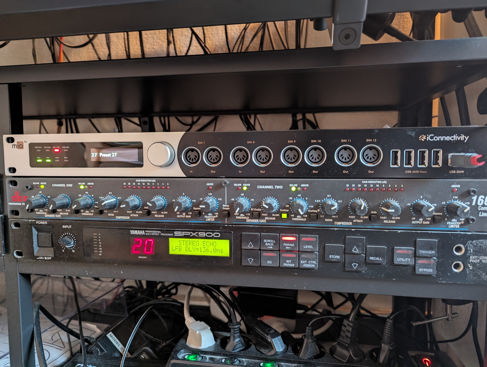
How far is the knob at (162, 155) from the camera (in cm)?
32.5
